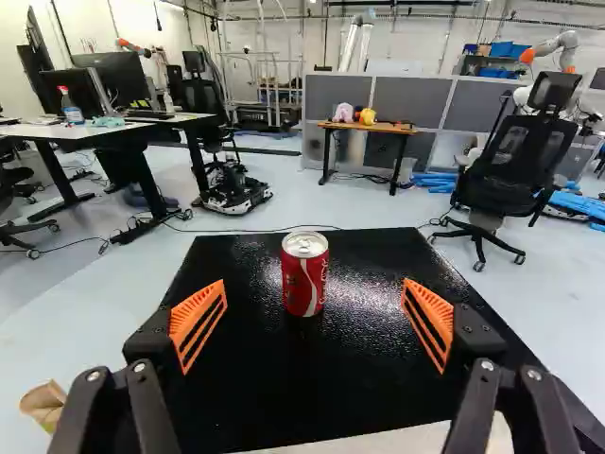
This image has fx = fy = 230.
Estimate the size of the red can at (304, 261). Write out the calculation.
True span ≈ 11.3 cm
Endpoints: (304, 231), (304, 317)
Span in pixels = 317 − 231 = 86 px
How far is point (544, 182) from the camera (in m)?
1.362
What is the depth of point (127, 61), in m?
1.548
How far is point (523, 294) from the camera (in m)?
1.425
